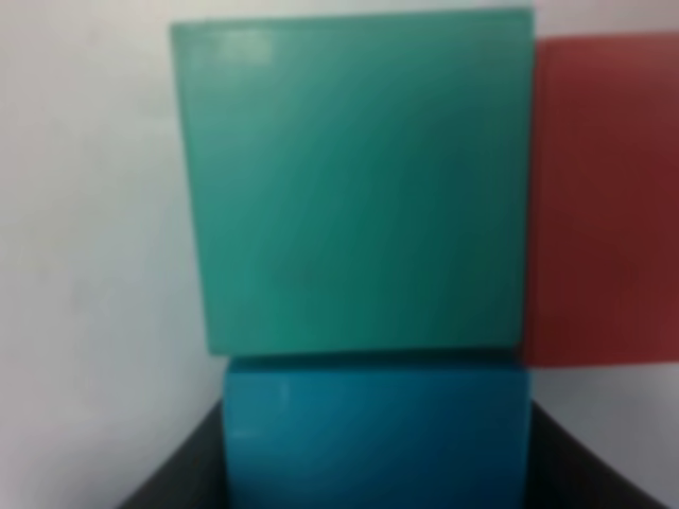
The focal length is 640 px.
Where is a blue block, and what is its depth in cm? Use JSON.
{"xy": [376, 434], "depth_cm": 8.8}
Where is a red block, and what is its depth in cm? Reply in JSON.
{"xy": [604, 202], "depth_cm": 7.6}
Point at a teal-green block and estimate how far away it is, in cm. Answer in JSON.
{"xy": [361, 191], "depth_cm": 7.7}
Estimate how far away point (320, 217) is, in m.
0.078
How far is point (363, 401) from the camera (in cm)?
8.7
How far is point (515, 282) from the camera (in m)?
0.080
